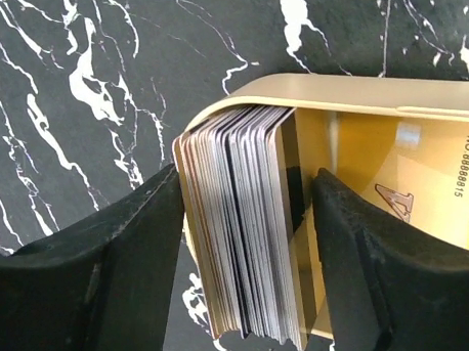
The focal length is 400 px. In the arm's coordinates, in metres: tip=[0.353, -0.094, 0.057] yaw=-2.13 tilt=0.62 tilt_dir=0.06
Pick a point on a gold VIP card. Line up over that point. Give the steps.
Gold VIP card: pixel (414, 167)
Where the gripper would land: (247, 175)
Gap right in the picture ≈ 0.057 m
Gap up in the picture ≈ 0.000 m
Picture right, in the arm's axes = (cos(yaw), sin(yaw)) = (cos(-2.13), sin(-2.13)) = (-0.531, -0.848)
Picture up, in the arm's axes = (-sin(yaw), cos(yaw)) = (0.848, -0.531)
Move = gap right * picture right + gap up * picture up = 0.057 * (-0.531, -0.848) + 0.000 * (0.848, -0.531) = (-0.030, -0.048) m
Target = tip + move = (0.353, -0.094) + (-0.030, -0.048) = (0.323, -0.142) m
Length of the move = sqrt((-0.030)^2 + (-0.048)^2) = 0.057 m
Lined up before the move (within 0.02 m)? 0.057 >= 0.02, so no
